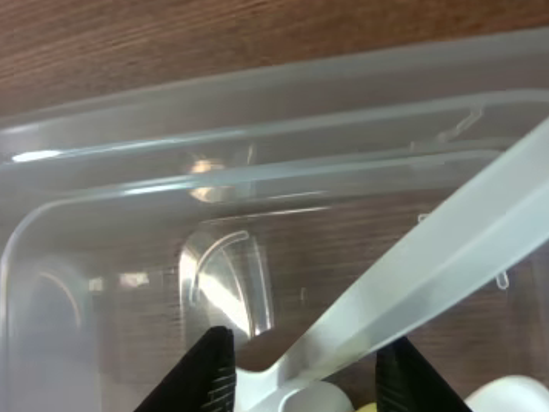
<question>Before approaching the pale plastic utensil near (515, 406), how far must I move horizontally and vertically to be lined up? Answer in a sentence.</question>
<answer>Aligning the claw with the pale plastic utensil near (515, 406) in the gripper's frame takes 5.7 centimetres to the right and 4.2 centimetres down.</answer>
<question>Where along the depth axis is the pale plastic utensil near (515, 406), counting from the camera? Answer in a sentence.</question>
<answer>Looking through the camera, the pale plastic utensil near (515, 406) is about 13.3 centimetres away.</answer>
